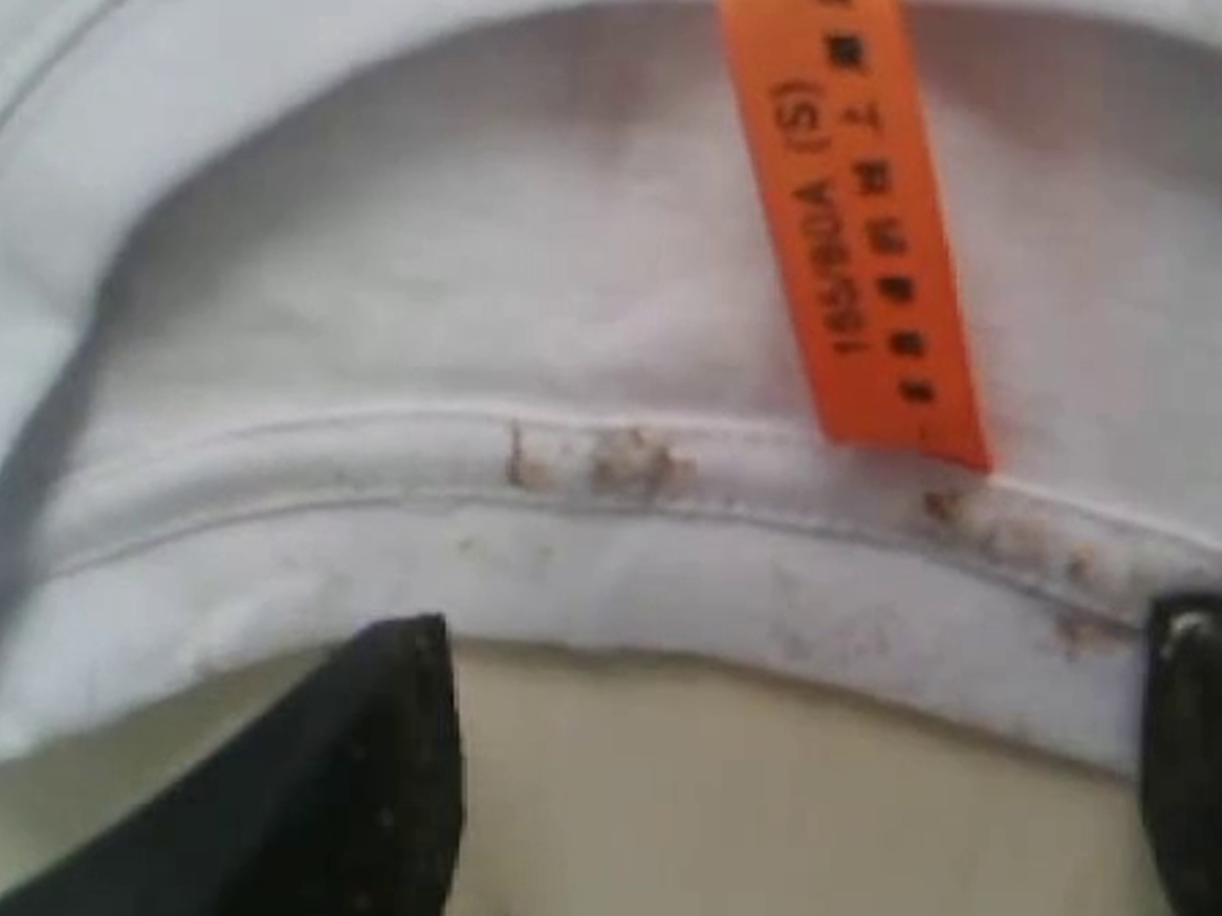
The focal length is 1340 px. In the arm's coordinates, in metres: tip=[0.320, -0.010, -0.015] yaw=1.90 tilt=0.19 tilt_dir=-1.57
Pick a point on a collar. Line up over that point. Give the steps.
Collar: pixel (731, 550)
Going straight down, the gripper lands at: (815, 662)
Error right in the image ≈ -0.008 m
Error up in the image ≈ 0.011 m
Image right, in the arm's axes = (cos(yaw), sin(yaw)) = (cos(1.90), sin(1.90)) = (-0.323, 0.946)
Image up, in the arm's axes = (-sin(yaw), cos(yaw)) = (-0.946, -0.323)
Move = error right × image right + error up × image up = -0.008 × (-0.323, 0.946) + 0.011 × (-0.946, -0.323) = (-0.008, -0.011) m
Target = tip + move = (0.320, -0.010) + (-0.008, -0.011) = (0.312, -0.021) m
Length of the move = √((-0.008)² + (-0.011)²) = 0.014 m
Lined up before moving (within 0.02 m)? 0.014 < 0.02, so yes
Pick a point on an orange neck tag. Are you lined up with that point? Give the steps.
Orange neck tag: pixel (854, 165)
Going straight down, the gripper lands at: (815, 662)
Error right in the image ≈ 0.004 m
Error up in the image ≈ 0.049 m
Image right, in the arm's axes = (cos(yaw), sin(yaw)) = (cos(1.90), sin(1.90)) = (-0.323, 0.946)
Image up, in the arm's axes = (-sin(yaw), cos(yaw)) = (-0.946, -0.323)
Move = error right × image right + error up × image up = 0.004 × (-0.323, 0.946) + 0.049 × (-0.946, -0.323) = (-0.048, -0.012) m
Target = tip + move = (0.320, -0.010) + (-0.048, -0.012) = (0.272, -0.022) m
Length of the move = √((-0.048)² + (-0.012)²) = 0.049 m
Lined up (within 0.02 m)? 0.049 ≥ 0.02, so no
